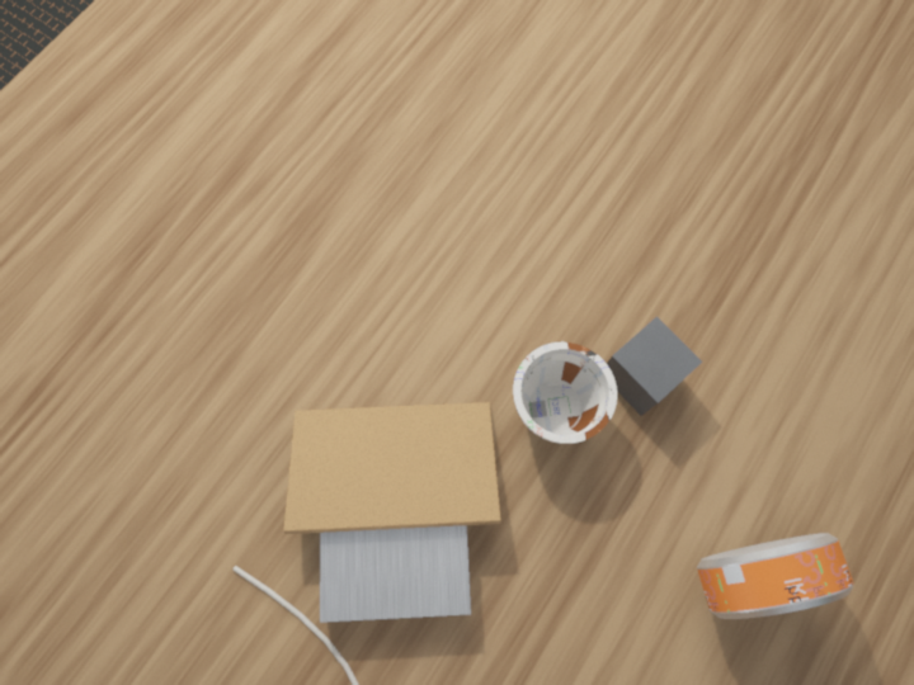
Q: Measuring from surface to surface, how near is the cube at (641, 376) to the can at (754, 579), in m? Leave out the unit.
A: 0.10
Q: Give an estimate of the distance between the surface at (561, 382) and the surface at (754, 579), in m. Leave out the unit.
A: 0.18
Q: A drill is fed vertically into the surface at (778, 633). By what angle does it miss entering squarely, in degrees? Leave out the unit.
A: 0
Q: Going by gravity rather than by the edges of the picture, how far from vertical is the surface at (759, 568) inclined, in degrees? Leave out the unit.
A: 59
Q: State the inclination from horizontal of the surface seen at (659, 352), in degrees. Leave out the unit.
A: 0
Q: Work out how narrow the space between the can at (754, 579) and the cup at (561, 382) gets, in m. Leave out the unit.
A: 0.10
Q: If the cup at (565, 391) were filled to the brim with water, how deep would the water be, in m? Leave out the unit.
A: 0.04
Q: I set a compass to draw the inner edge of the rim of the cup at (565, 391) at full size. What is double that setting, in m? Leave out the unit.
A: 0.06
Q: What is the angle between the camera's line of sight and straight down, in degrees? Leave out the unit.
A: 18
